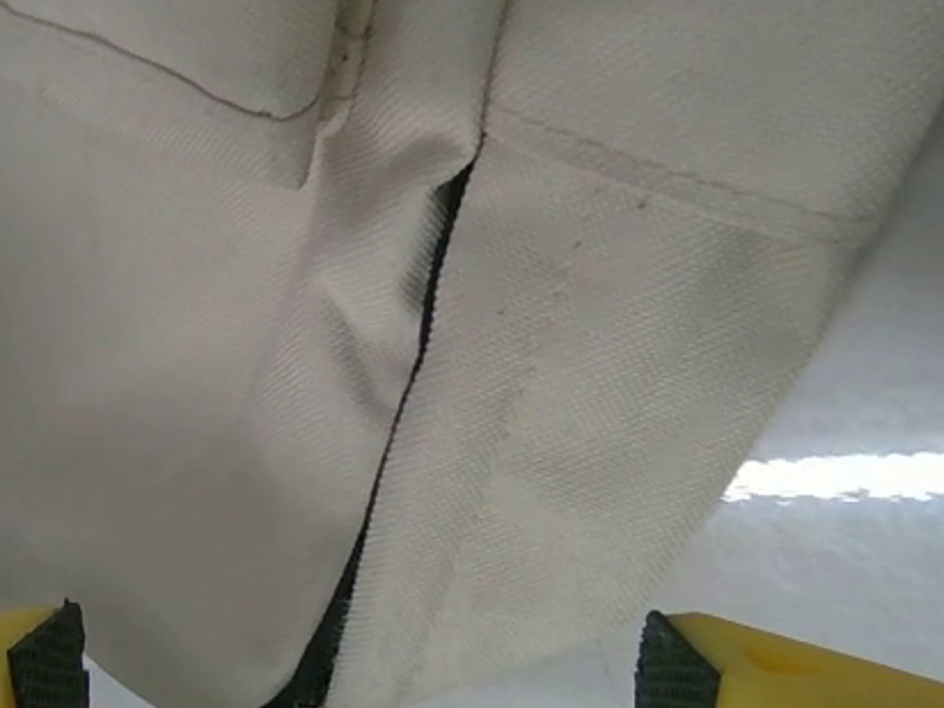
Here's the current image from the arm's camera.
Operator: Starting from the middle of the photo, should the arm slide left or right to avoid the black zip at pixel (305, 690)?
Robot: right
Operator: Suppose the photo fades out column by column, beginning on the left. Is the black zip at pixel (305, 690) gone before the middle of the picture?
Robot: yes
